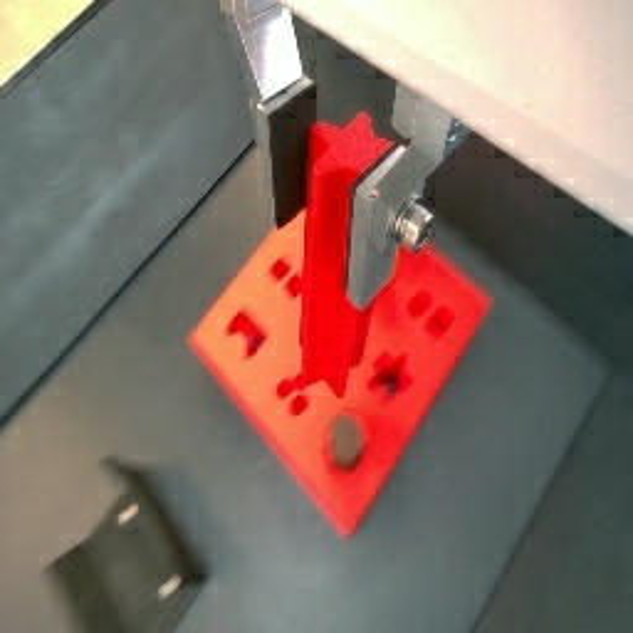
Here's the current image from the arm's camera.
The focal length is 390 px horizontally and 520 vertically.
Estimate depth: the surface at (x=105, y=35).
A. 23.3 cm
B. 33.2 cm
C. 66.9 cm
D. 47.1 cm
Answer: D
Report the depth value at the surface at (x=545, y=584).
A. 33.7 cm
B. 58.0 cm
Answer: A
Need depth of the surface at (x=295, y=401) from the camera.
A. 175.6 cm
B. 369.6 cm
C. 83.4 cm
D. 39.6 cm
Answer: D
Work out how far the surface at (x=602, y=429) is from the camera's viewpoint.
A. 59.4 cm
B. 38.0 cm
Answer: B
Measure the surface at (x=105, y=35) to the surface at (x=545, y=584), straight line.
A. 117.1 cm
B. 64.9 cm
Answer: B
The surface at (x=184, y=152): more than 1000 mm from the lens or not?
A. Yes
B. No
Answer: B
